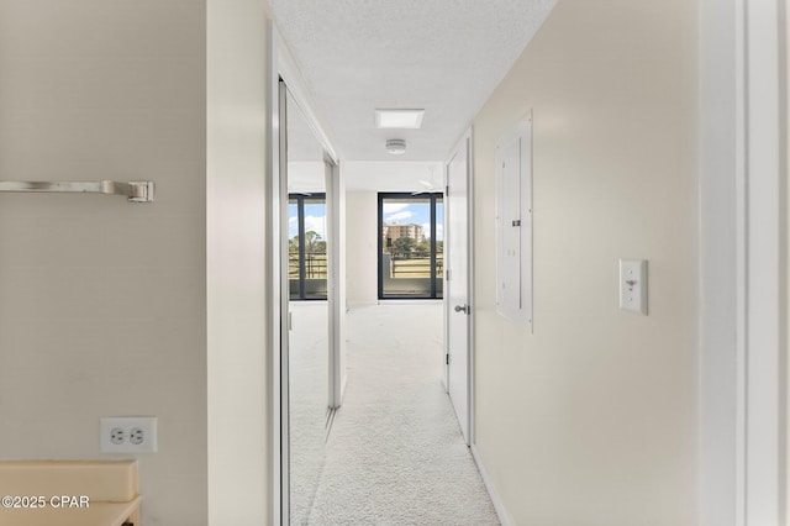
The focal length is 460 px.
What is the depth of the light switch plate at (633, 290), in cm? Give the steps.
Edge pixels: (633, 259), (633, 312)
Physical size ≈ 12.3 cm
Apparent size = 312 - 259 = 53 px
Distance = focal length * physical size / apparent size = 460 * 12.3 / 53 = 106.8 cm
